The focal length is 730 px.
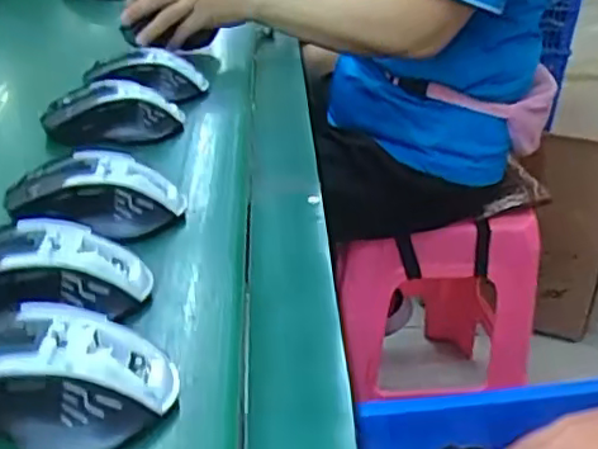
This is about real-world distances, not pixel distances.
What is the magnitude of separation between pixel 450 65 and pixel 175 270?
0.591 m

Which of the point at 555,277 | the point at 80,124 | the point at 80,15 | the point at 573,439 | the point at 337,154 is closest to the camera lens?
the point at 573,439

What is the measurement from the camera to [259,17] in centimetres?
84.0

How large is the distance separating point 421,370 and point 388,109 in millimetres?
678

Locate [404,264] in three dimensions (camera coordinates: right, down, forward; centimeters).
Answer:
(15.4, 5.8, 107.5)

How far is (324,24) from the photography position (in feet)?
2.730

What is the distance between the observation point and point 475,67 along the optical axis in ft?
3.079

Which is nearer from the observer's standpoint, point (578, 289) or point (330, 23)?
point (330, 23)

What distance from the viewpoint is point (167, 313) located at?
40.4cm

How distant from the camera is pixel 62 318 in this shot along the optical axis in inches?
13.33

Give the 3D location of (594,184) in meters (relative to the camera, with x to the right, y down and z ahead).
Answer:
(0.552, -0.075, 1.385)

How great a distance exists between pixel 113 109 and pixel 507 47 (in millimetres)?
549

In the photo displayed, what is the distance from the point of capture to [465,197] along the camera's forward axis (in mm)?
1042

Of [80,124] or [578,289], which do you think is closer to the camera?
[80,124]

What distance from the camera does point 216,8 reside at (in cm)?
84.0

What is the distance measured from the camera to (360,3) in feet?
2.671

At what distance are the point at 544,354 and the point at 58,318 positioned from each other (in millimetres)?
1385

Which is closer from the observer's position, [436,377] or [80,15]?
[80,15]

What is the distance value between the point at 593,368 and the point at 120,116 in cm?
128.5

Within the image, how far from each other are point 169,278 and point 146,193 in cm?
7.2

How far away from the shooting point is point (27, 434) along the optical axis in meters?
0.309

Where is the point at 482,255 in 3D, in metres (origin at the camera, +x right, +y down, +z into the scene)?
(0.274, 0.046, 1.105)

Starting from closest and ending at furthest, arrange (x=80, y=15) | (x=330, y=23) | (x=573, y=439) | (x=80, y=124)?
(x=573, y=439) < (x=80, y=124) < (x=330, y=23) < (x=80, y=15)
